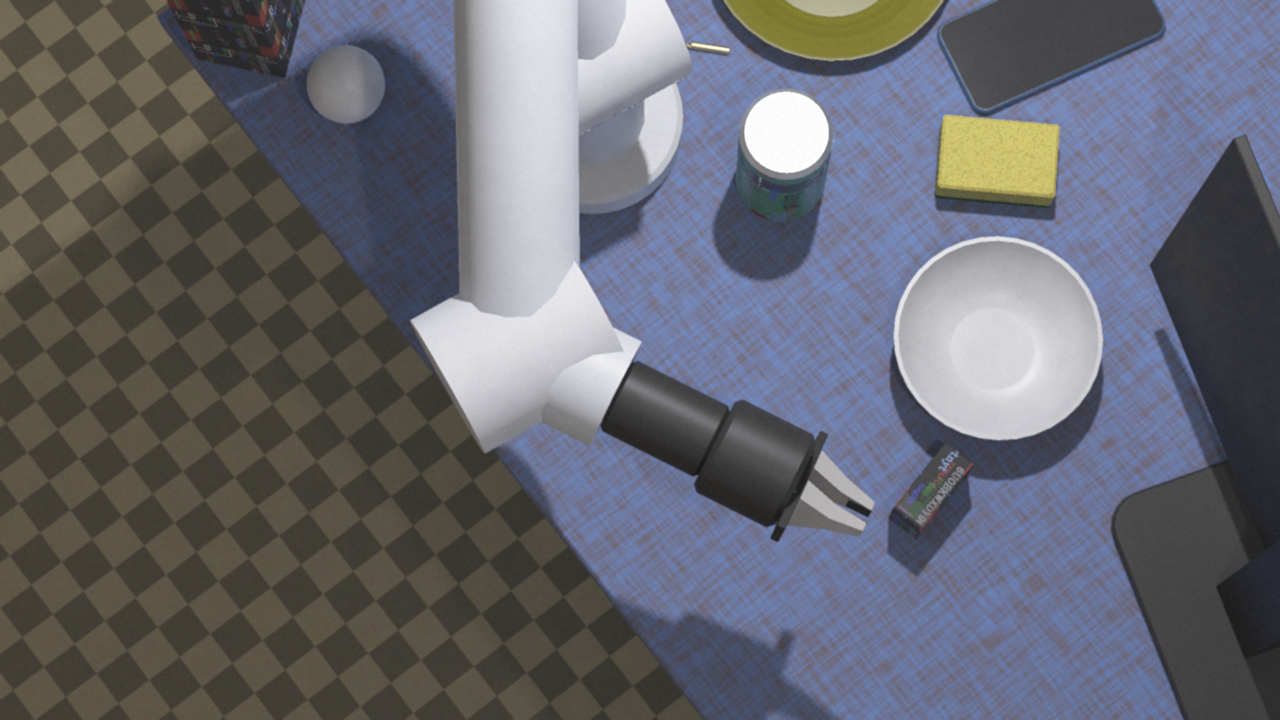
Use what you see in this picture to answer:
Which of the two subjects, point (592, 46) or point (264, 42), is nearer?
point (592, 46)

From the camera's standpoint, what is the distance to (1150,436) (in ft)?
6.763

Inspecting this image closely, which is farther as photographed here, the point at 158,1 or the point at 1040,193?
the point at 158,1

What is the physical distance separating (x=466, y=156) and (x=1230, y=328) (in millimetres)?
510

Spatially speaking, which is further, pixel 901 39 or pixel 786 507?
pixel 901 39

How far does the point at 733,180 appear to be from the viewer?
210.6 cm

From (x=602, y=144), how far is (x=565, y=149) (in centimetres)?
22.5

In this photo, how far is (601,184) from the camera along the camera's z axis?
207.0 cm

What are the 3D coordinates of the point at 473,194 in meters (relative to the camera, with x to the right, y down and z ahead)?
(-0.106, -0.105, 1.807)

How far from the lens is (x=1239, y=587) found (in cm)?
196.0

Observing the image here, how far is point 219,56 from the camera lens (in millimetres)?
2109

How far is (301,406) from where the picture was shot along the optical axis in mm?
3024

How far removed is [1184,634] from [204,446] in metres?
1.311

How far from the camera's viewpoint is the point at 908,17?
2113 millimetres

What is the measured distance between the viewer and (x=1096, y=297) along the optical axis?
6.837 ft

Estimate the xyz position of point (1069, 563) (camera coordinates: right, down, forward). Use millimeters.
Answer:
(308, 146, 2042)

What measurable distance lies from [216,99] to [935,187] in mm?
1218

